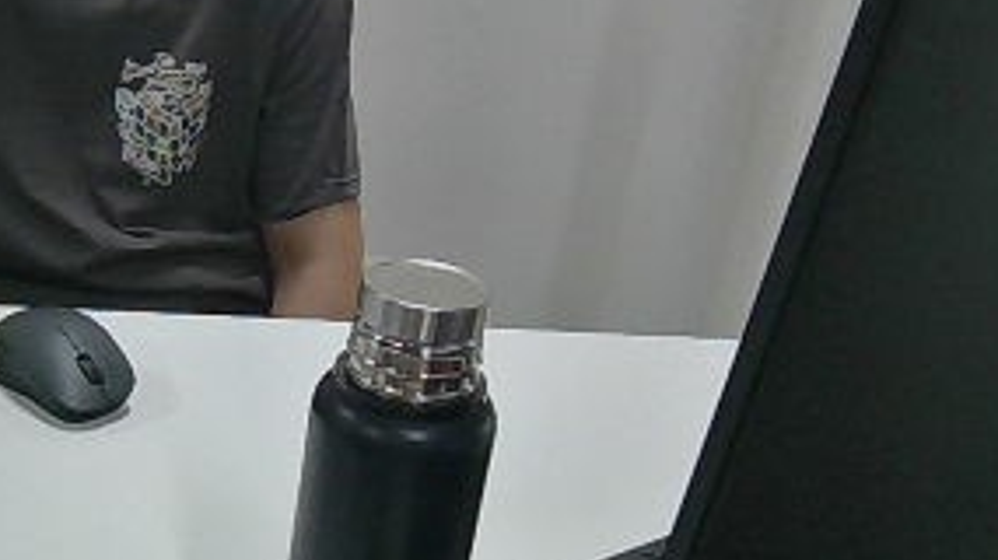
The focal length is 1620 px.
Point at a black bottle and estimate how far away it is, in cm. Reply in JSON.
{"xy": [397, 414], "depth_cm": 58.3}
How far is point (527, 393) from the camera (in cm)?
103.8
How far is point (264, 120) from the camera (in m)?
1.255
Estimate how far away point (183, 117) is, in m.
1.231
